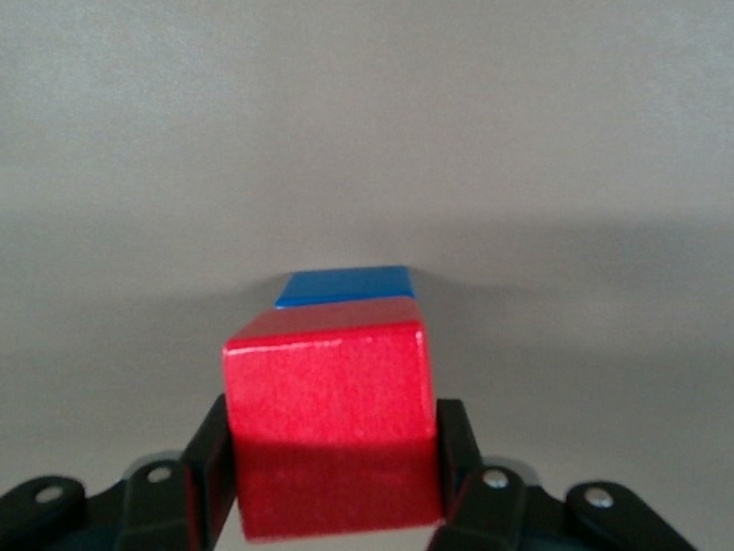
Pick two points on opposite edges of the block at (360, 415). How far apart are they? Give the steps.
Physical span ≈ 4.9 cm
Endpoints: (232, 428), (433, 408)
Span in pixels = √((433 − 232)² + (428 − 408)²) = 202 px
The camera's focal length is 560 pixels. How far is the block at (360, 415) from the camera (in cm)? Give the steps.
Depth = focal length × physical span / span in pixels = 560 × 4.9 / 202 = 13.6 cm
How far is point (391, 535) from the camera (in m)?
0.256
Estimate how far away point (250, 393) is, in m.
0.135
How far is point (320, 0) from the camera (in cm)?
22.5
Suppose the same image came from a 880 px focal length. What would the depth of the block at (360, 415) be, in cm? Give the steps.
Depth = focal length × physical span / span in pixels = 880 × 4.9 / 202 = 21.3 cm
